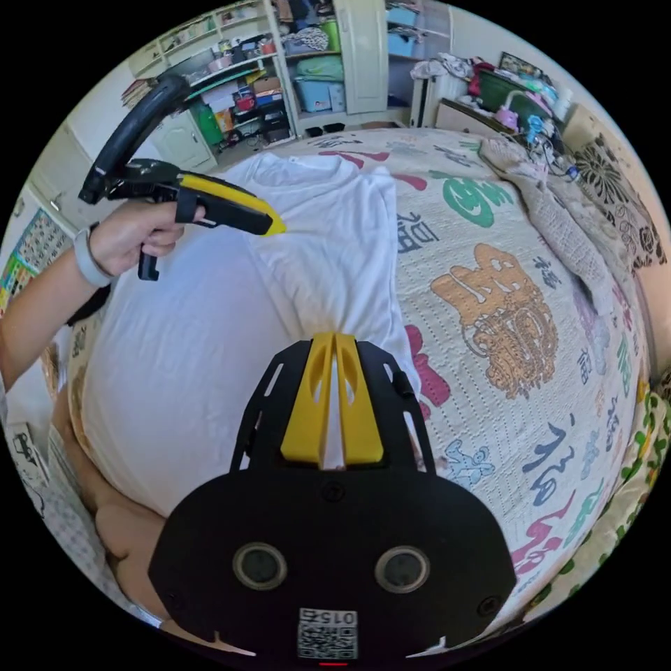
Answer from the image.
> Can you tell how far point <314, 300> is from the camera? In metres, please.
0.178m
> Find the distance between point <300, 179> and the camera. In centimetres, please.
24.4cm
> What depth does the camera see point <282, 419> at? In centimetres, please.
6.8cm
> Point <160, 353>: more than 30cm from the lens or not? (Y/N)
N
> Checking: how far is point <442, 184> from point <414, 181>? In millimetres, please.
43mm
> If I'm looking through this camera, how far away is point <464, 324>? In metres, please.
0.166m
